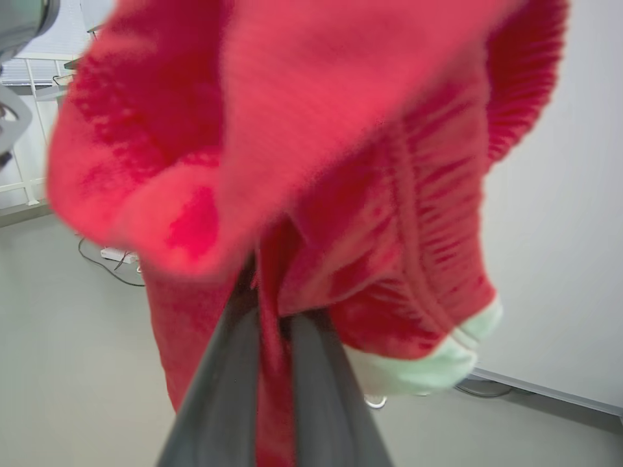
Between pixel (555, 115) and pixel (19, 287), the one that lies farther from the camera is pixel (19, 287).
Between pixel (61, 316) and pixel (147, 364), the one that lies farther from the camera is pixel (61, 316).
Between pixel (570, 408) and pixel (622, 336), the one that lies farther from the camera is pixel (570, 408).
